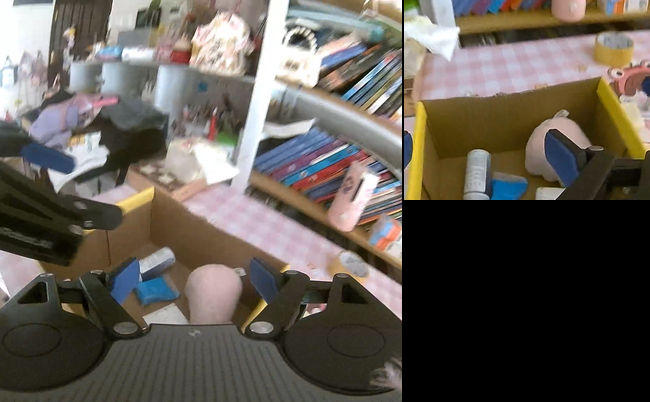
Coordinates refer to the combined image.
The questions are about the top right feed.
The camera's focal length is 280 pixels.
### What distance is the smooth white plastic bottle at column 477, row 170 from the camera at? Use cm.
34.4 cm

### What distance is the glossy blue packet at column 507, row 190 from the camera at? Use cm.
34.3 cm

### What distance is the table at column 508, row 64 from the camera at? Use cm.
58.0 cm

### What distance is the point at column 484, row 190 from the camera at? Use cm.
32.6 cm

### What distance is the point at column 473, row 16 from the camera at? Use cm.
66.6 cm

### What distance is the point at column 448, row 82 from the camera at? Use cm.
53.1 cm

